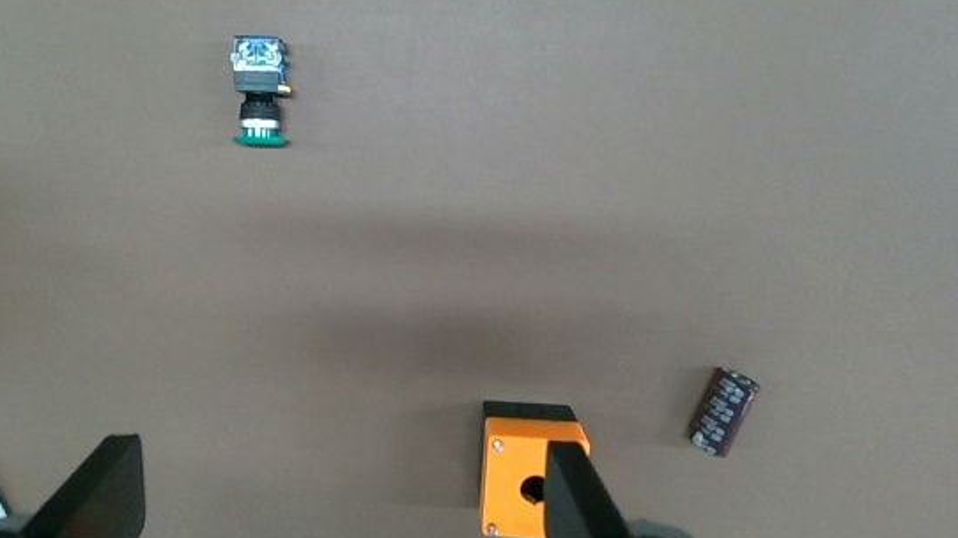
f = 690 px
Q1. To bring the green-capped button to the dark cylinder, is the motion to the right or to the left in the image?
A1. right

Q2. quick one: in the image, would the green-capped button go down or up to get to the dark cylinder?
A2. down

